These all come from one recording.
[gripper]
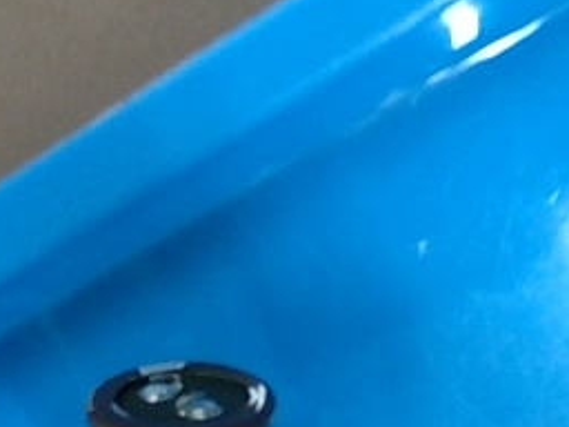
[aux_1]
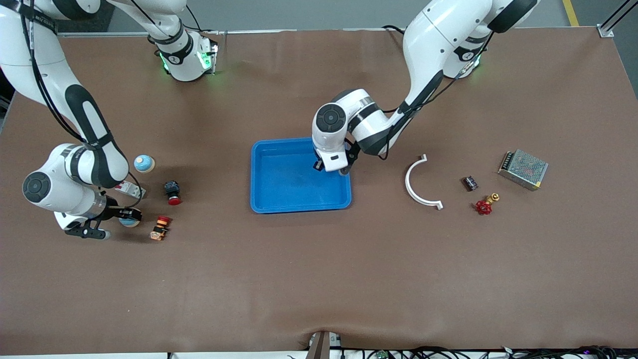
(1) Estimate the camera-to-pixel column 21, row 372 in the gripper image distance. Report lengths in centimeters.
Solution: 17.9 cm
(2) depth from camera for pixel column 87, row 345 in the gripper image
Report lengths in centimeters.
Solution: 17.6 cm
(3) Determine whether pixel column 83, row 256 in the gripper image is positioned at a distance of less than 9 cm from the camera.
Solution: nope
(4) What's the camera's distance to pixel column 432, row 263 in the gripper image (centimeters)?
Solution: 16.7 cm
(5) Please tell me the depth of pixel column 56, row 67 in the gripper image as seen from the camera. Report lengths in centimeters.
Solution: 17.0 cm
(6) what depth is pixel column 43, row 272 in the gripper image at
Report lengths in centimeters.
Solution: 15.4 cm
